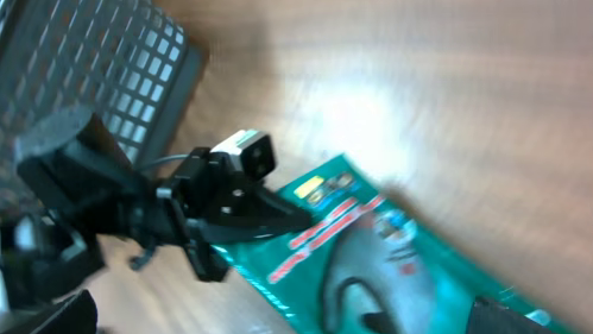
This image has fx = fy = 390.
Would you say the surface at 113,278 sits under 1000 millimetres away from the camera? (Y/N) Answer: Y
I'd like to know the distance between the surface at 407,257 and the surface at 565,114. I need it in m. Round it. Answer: about 0.16 metres
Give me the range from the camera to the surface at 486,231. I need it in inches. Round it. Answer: about 12 inches
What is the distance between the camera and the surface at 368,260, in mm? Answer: about 287 millimetres
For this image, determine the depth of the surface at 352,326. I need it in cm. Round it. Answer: about 26 centimetres
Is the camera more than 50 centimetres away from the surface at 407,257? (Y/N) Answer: N
